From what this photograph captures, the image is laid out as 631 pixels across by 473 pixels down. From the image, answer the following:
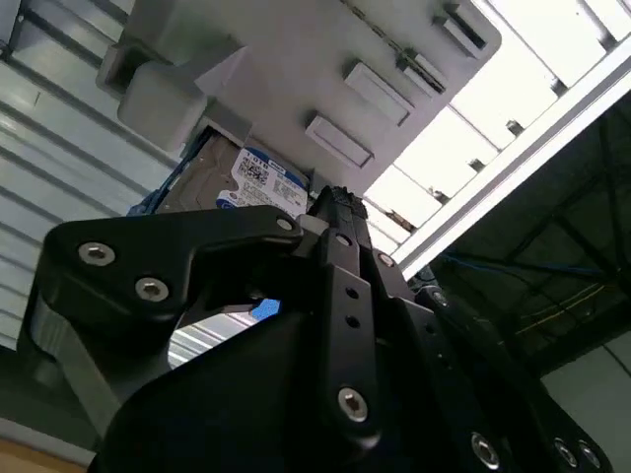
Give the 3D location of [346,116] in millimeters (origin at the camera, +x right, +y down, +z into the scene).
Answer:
(25, -91, 301)

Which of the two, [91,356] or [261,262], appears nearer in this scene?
[91,356]

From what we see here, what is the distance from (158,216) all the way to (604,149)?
140.2 centimetres

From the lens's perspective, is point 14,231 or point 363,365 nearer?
point 363,365

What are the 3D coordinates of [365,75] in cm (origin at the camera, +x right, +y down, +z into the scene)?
(3.7, -11.3, 27.8)

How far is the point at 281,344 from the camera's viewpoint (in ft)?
0.260

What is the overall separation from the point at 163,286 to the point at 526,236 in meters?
1.448

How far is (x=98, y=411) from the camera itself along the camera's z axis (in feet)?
0.207

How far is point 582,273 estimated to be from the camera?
3.489 feet

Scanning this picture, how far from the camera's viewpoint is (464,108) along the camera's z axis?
12.02 inches

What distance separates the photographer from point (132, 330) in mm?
66

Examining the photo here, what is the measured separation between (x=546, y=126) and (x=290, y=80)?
0.207m

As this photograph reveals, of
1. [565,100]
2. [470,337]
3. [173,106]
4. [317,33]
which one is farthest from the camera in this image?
[565,100]

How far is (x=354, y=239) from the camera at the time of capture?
128 mm

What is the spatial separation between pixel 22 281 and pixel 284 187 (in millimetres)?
321

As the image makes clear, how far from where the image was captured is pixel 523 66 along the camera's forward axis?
28.8 cm

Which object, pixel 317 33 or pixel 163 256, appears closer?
pixel 163 256

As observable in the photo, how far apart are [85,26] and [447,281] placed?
1350 millimetres

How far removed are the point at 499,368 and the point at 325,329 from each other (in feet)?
0.173

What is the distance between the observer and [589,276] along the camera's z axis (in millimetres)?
1050

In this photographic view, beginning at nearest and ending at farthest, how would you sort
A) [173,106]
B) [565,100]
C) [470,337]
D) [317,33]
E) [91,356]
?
[91,356]
[470,337]
[173,106]
[317,33]
[565,100]

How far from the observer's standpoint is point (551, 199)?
1242 millimetres

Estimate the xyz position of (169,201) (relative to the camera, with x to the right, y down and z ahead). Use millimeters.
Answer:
(-71, -16, 193)
